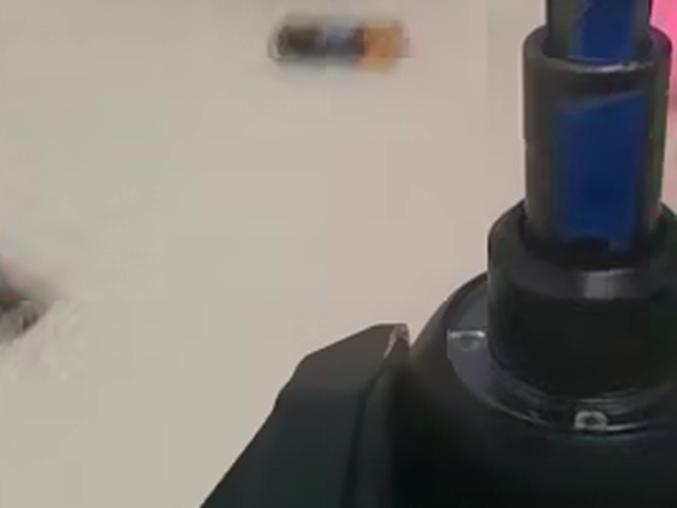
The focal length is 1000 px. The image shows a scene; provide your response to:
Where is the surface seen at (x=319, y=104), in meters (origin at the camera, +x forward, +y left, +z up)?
(0.363, 0.006, 0.053)

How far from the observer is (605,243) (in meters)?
0.073

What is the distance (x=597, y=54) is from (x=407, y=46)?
1.030ft

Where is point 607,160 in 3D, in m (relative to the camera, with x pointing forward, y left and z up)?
(0.071, -0.020, 0.007)

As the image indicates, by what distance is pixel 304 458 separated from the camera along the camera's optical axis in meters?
0.072

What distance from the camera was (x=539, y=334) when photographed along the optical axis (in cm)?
7.5

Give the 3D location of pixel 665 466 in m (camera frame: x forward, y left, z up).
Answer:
(0.072, -0.025, -0.016)

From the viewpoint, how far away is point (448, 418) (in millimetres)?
79

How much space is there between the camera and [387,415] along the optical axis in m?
0.082

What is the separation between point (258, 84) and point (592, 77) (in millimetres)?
317

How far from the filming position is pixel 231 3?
0.422 metres

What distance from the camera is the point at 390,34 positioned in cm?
36.7

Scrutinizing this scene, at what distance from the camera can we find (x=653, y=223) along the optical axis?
74mm

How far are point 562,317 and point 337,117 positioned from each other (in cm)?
28.8

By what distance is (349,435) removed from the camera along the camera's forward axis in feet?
0.243
